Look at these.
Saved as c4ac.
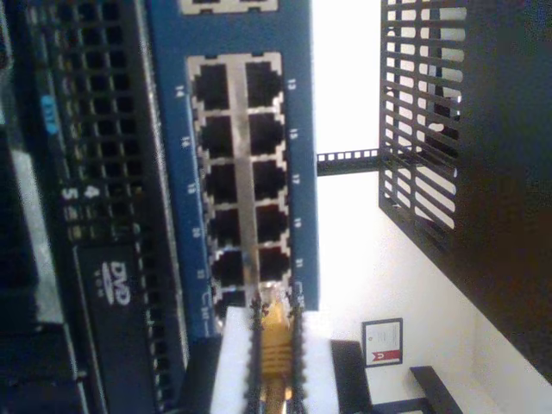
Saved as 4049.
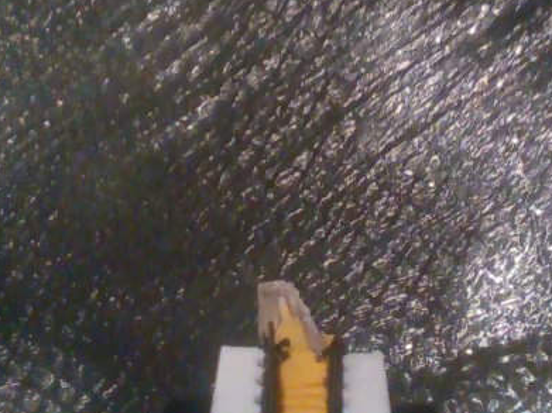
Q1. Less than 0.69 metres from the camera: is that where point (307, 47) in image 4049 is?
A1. yes

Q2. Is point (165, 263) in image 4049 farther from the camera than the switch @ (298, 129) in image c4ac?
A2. yes

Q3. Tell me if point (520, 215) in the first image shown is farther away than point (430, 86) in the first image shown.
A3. no

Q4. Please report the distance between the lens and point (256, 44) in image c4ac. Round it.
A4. 0.15 metres

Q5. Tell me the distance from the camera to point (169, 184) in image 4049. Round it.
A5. 0.31 metres

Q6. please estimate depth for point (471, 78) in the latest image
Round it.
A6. 0.29 metres

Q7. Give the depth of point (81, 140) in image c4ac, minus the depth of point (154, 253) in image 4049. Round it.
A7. -0.18 metres

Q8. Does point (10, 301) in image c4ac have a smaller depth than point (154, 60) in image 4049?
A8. yes

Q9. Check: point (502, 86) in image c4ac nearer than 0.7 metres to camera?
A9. yes

